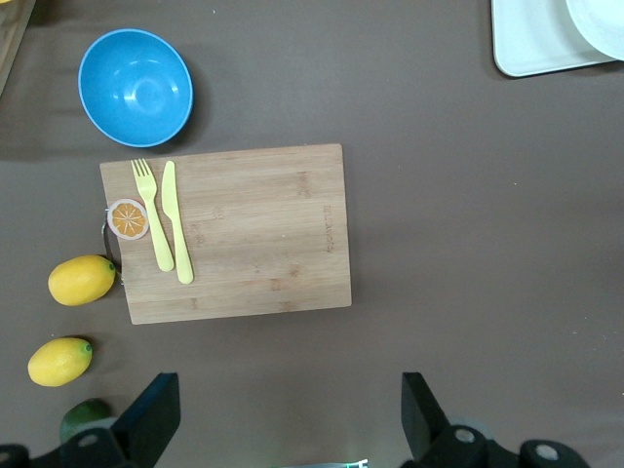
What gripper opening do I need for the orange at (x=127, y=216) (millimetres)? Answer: approx. 54 mm
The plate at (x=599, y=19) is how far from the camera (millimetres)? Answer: approx. 504 mm
